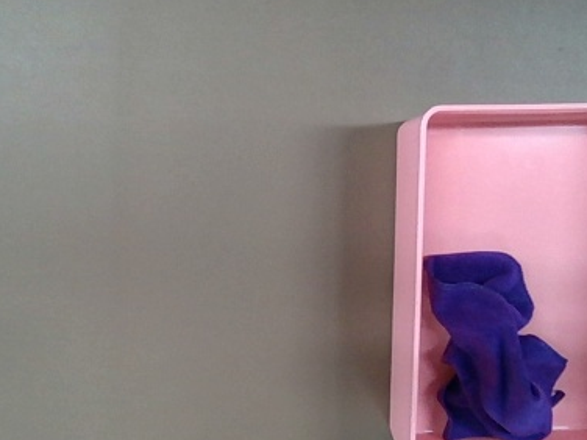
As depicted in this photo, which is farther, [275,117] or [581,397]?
[581,397]

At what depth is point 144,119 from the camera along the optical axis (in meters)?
0.53

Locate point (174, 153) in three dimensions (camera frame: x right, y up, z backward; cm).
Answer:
(-10.7, 5.9, -53.7)

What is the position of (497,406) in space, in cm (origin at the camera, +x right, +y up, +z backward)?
(17.3, -16.0, -53.0)

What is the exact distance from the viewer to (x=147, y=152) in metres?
0.53

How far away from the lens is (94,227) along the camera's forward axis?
21.18 inches

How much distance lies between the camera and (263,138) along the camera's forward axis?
1.782ft

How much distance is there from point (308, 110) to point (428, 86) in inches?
4.22

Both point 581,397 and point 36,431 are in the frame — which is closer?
point 36,431

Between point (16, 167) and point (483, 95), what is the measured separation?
1.382ft

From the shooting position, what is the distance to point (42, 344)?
1.799 ft

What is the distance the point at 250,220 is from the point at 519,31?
11.22 inches

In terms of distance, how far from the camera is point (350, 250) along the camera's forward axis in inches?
22.28

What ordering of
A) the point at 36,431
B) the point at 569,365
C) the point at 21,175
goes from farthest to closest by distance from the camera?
the point at 569,365
the point at 36,431
the point at 21,175

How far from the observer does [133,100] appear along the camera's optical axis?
0.53m

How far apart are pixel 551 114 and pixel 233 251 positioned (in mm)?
298

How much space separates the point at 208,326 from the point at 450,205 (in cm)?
24.9

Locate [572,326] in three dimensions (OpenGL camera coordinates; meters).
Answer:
(0.261, -0.102, -0.595)

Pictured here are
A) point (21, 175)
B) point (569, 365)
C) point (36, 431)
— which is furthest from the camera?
point (569, 365)

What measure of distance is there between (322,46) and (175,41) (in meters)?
0.13

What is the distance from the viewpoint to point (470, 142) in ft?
1.84

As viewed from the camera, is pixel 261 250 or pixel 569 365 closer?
pixel 261 250

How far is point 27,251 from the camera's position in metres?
0.54
